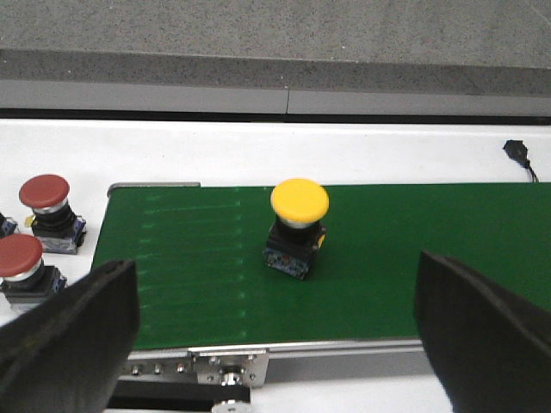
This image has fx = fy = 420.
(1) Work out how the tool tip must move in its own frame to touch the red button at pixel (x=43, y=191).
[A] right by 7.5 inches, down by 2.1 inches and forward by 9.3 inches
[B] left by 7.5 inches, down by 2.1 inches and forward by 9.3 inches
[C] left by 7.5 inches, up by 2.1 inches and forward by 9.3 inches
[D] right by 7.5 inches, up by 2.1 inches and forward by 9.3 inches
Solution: [B]
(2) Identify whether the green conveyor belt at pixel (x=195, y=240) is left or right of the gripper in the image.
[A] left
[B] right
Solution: [A]
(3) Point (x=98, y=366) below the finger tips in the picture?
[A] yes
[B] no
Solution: [A]
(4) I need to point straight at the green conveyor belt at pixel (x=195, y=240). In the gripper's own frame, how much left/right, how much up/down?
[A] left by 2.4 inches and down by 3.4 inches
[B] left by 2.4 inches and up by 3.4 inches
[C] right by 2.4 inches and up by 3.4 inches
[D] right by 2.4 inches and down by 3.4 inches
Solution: [A]
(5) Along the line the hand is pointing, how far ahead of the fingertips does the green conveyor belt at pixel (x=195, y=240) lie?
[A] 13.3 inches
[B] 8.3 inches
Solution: [B]
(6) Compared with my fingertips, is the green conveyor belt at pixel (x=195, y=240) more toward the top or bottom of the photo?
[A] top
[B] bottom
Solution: [A]
